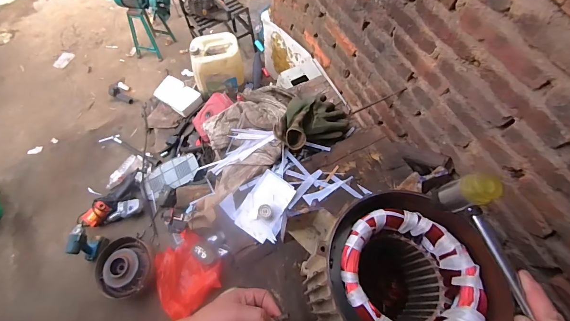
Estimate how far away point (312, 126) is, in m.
0.733
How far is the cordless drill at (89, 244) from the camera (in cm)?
143.6
